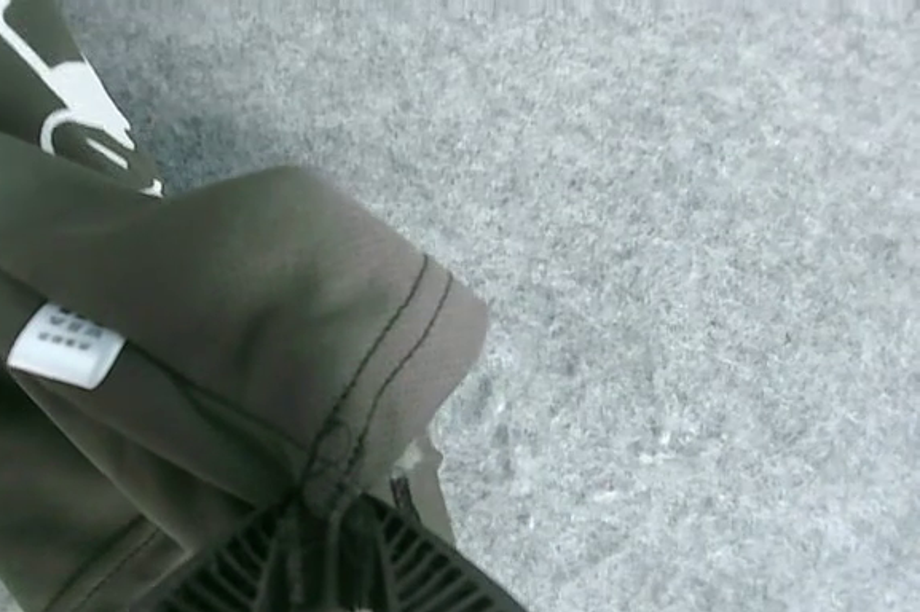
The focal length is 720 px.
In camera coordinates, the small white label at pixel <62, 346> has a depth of 13.8 centimetres.
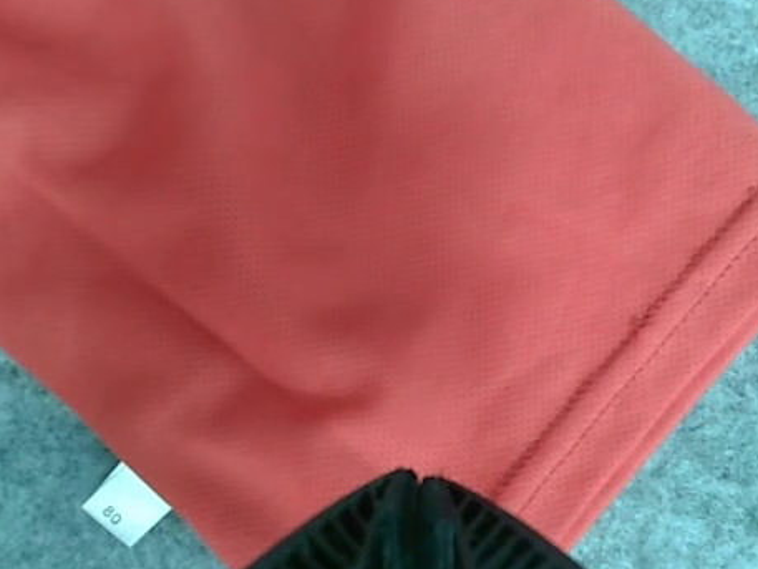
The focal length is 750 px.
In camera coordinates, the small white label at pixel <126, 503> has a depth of 17.1 centimetres.
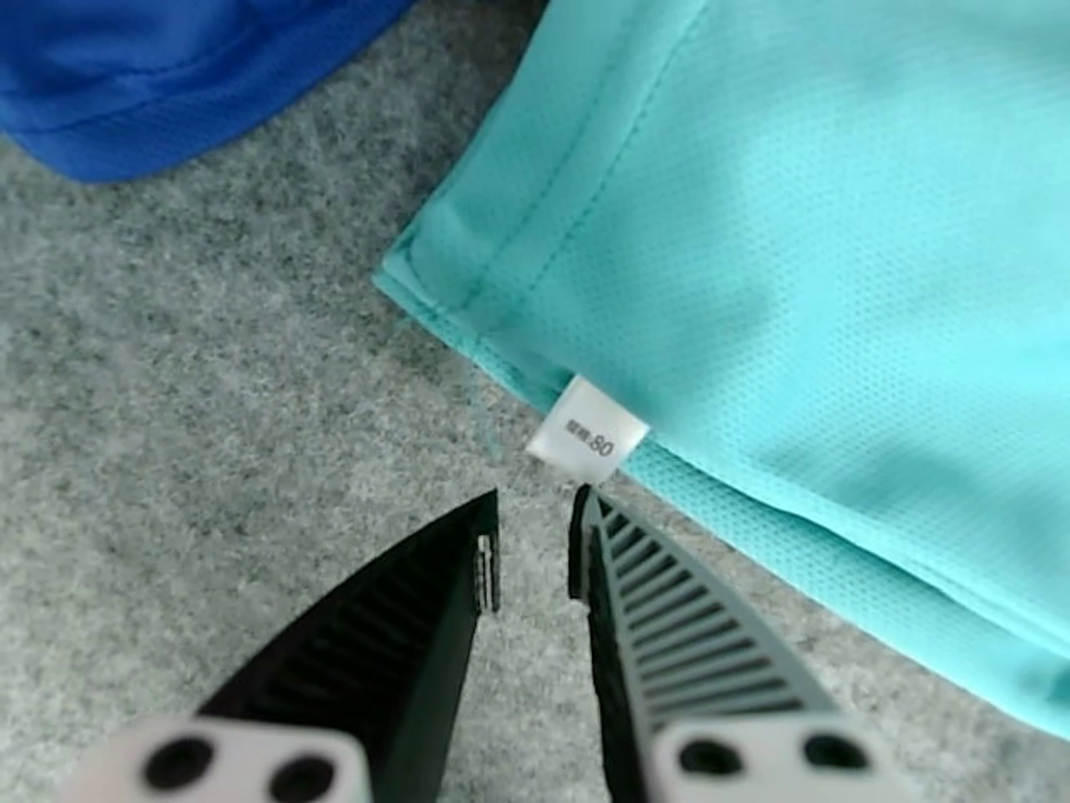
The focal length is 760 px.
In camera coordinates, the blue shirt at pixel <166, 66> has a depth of 11.6 centimetres.
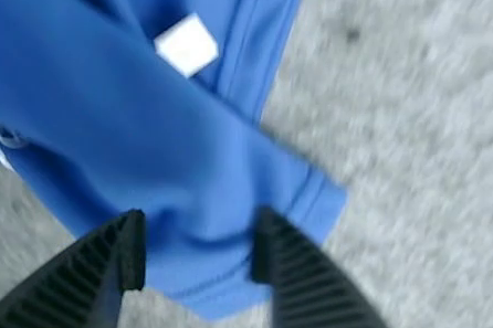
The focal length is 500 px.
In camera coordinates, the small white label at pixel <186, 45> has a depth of 18.4 centimetres.
